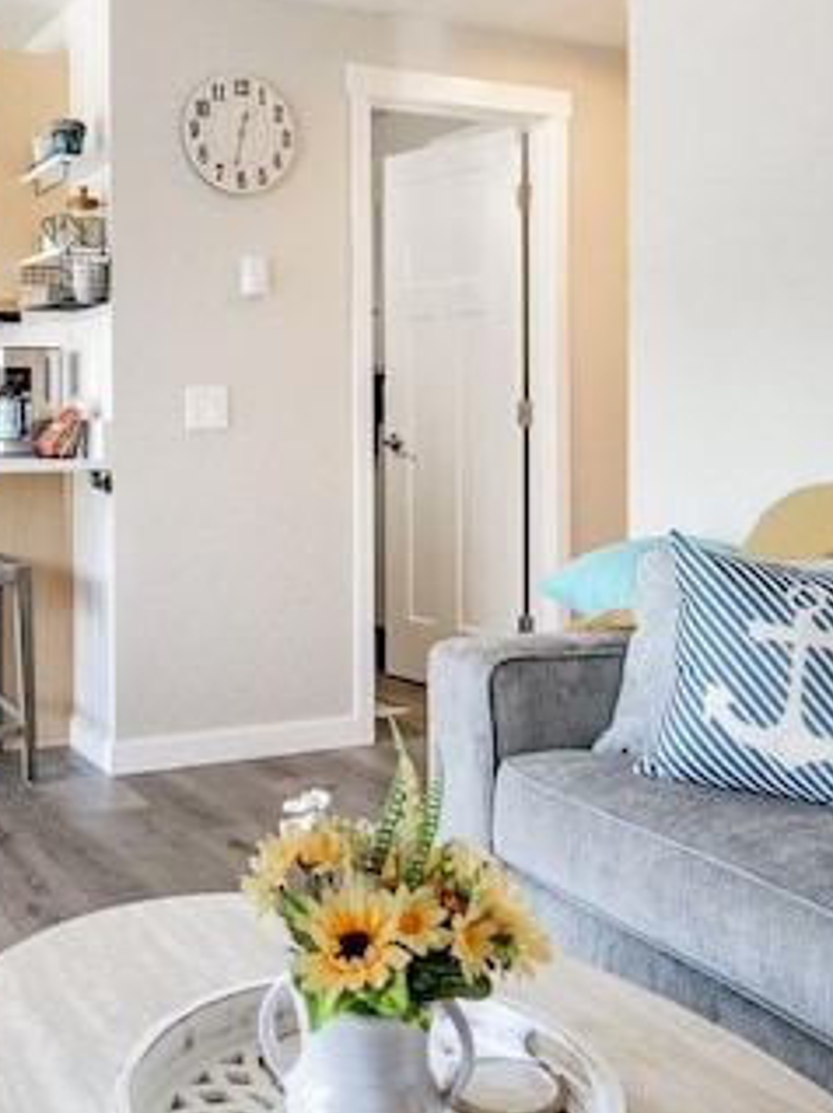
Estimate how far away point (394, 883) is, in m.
1.00
